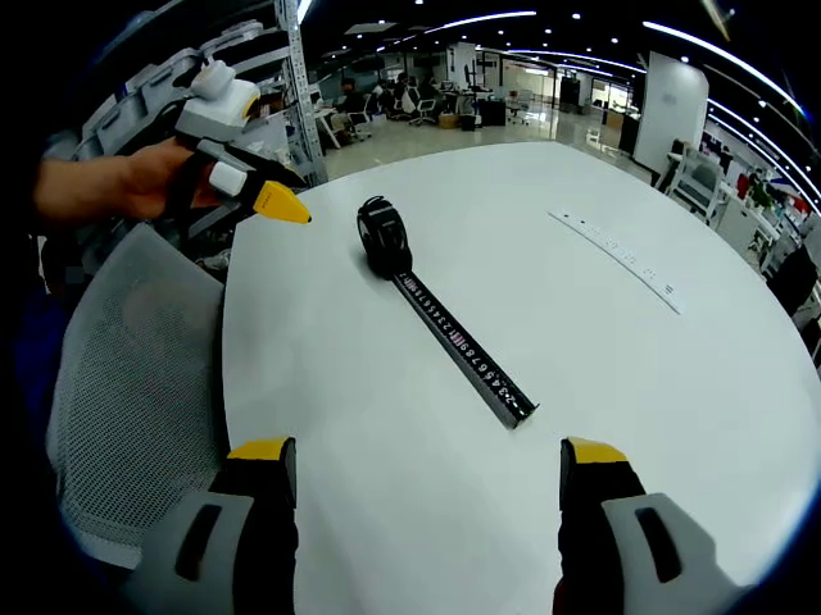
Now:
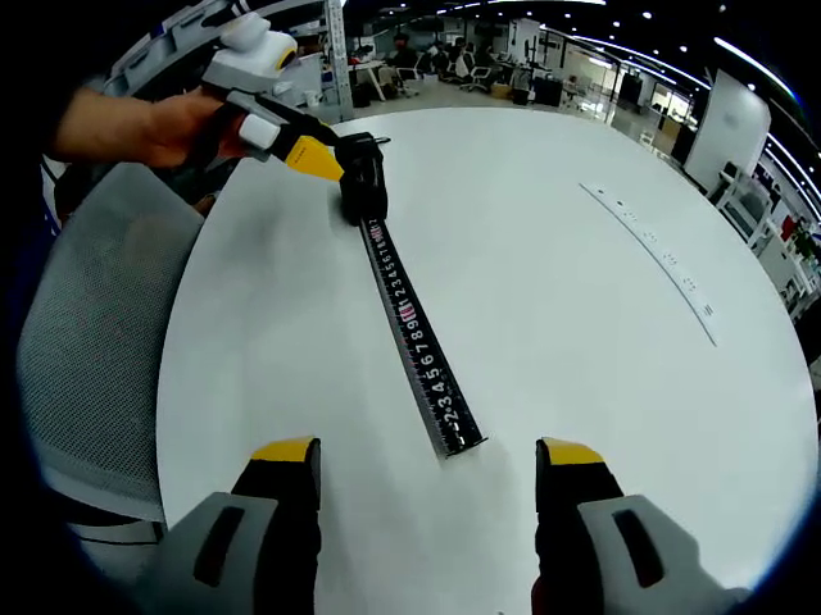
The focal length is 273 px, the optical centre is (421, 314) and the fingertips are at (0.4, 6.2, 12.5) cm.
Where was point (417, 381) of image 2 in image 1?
[481, 383]
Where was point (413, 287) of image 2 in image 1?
[456, 320]
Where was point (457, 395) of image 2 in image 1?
[510, 384]
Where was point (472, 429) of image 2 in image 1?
[526, 403]
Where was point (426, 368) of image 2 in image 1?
[484, 373]
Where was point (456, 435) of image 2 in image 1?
[517, 410]
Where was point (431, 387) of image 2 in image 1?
[491, 384]
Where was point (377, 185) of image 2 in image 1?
[403, 247]
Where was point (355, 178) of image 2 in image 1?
[388, 243]
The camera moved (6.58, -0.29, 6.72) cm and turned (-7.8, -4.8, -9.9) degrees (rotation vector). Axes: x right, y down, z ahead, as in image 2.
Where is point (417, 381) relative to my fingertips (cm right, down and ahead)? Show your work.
Same point in image 1: (481, 383)
Lens distortion: small
With the camera's turn undone = (481, 383) rotated by (7.8, 4.8, 9.9) degrees = (494, 357)
Disparity in x = 494 − 417 = 77 px
Pixels from centre = 494 − 421 = 73 px
Depth = (focal length × move right − pixels from centre × move ahead) ÷ disparity = (273 × 6.58 − 73 × 6.72) ÷ 77 = (1796.34 − 490.56) ÷ 77 = 1305.78 ÷ 77 = 17.0 cm
Right of the camera = (x − centre x) × depth ÷ focal length = (417 − 421) × 17.0 ÷ 273 = -0.2 cm
Down from the camera = (y − centre y) × depth ÷ focal length = (381 − 314) × 17.0 ÷ 273 = 4.2 cm
Offset = (right, down, depth) − fingertips = (-0.2, 4.2, 17.0) − (0.4, 6.2, 12.5) = (-0.6, -2.0, 4.5) cm
Between the fingers? no
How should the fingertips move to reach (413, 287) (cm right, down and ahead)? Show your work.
Same point in image 1: (456, 320)
Lens distortion: small
With the camera's turn undone = (456, 320) rotated by (7.8, 4.8, 9.9) degrees = (481, 291)
Disparity in x = 481 − 413 = 68 px
Pixels from centre = 481 − 421 = 60 px
Depth = (focal length × move right − pixels from centre × move ahead) ÷ disparity = (273 × 6.58 − 60 × 6.72) ÷ 68 = (1796.34 − 403.2) ÷ 68 = 1393.14 ÷ 68 = 20.5 cm
Right of the camera = (x − centre x) × depth ÷ focal length = (413 − 421) × 20.5 ÷ 273 = -0.6 cm
Down from the camera = (y − centre y) × depth ÷ focal length = (287 − 314) × 20.5 ÷ 273 = -2.0 cm
Offset = (right, down, depth) − fingertips = (-0.6, -2.0, 20.5) − (0.4, 6.2, 12.5) = (-1.0, -8.2, 8.0) cm
Between the fingers? no
